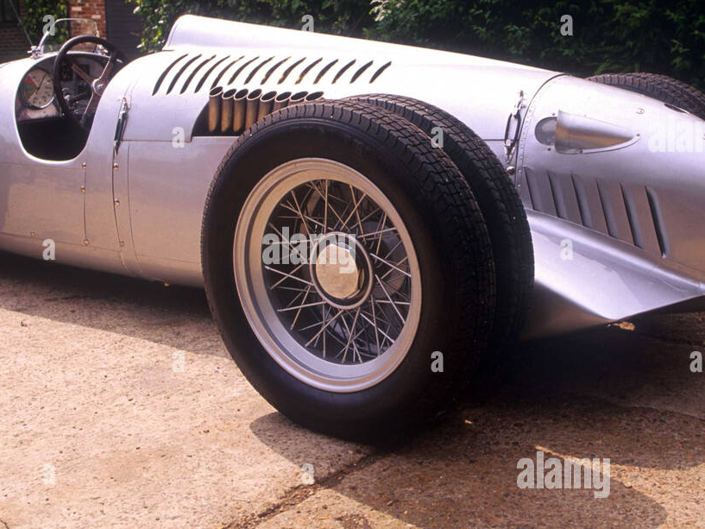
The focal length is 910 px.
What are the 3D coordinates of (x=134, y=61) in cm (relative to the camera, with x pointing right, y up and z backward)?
(-101, 93, -418)

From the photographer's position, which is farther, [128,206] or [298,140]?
[128,206]

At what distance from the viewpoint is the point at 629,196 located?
9.67 feet

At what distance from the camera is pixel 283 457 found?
8.66 ft

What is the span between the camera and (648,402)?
2981 millimetres

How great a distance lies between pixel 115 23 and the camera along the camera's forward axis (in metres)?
22.0

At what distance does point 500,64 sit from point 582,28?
4.39m

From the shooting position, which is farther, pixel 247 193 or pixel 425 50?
pixel 425 50

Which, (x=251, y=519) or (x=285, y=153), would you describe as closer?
(x=251, y=519)

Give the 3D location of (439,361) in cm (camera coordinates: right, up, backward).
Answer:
(23, -26, -241)

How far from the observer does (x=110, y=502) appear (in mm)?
2395

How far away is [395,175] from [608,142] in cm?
91

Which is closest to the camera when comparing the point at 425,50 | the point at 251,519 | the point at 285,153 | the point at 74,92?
the point at 251,519

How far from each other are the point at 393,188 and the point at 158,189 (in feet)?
4.98

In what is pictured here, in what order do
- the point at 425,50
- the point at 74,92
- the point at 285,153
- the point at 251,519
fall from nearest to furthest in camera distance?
the point at 251,519 → the point at 285,153 → the point at 425,50 → the point at 74,92

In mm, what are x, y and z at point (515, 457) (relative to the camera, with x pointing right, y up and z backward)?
(462, -549, -2588)

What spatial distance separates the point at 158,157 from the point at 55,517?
177 centimetres

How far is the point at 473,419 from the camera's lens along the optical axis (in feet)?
9.40

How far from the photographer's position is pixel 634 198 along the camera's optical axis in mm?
2943

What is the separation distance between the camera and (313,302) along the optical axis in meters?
2.91

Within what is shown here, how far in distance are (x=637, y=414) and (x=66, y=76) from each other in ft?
11.4

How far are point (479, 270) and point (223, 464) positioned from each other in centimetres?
92

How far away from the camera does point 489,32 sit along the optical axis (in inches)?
308
